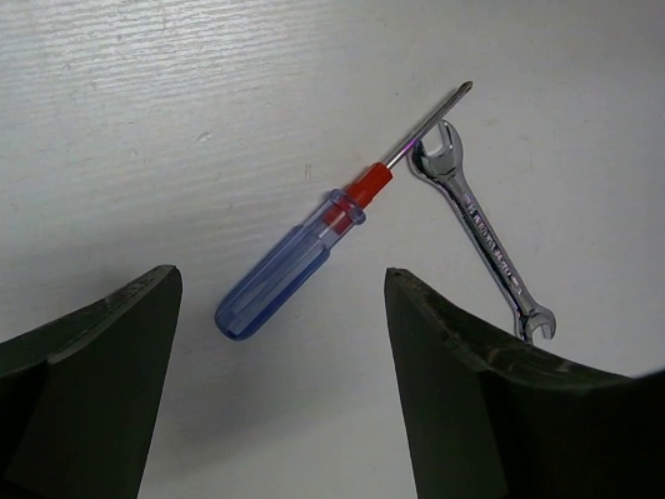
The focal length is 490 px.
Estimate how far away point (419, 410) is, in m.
0.108
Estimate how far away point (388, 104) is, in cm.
23.3
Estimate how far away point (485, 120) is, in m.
0.251
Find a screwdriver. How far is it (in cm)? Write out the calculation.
Pixel: (300, 253)
Opposite edges: (222, 332), (471, 82)
Span in the image = sqrt((471 - 222)**2 + (332 - 82)**2) = 353 px
Physical span ~ 16.6 cm
Depth = focal length * physical span / span in the image = 490 * 16.6 / 353 = 23.0 cm
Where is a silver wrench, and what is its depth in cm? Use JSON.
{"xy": [439, 169], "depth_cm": 24.4}
